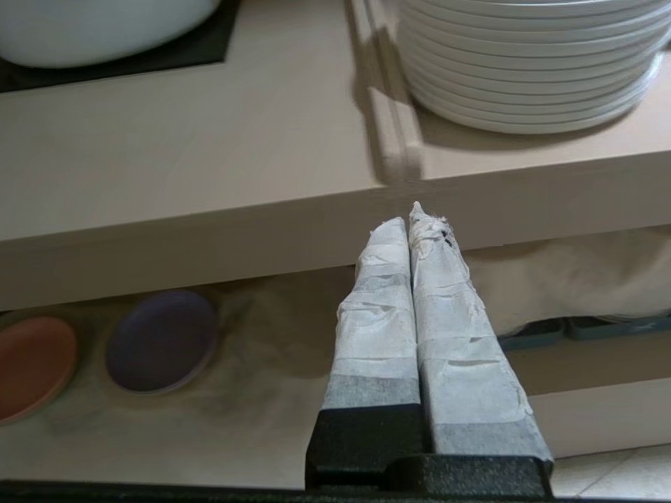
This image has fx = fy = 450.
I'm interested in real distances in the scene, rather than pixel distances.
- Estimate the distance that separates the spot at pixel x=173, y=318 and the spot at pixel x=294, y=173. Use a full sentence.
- The distance separating the spot at pixel x=173, y=318 and the spot at pixel x=294, y=173 is roughly 53.2 cm.
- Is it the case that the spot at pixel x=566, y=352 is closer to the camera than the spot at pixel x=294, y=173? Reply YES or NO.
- NO
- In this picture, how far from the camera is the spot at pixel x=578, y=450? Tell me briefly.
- The depth of the spot at pixel x=578, y=450 is 91.2 cm.
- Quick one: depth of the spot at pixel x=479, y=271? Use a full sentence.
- From the lens, the spot at pixel x=479, y=271 is about 60.5 cm away.
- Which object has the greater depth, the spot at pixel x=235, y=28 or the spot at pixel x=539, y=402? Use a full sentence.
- Measured from the camera, the farther of the spot at pixel x=235, y=28 and the spot at pixel x=539, y=402 is the spot at pixel x=539, y=402.
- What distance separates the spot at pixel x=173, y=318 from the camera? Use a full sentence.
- The distance from the camera to the spot at pixel x=173, y=318 is 80.8 cm.
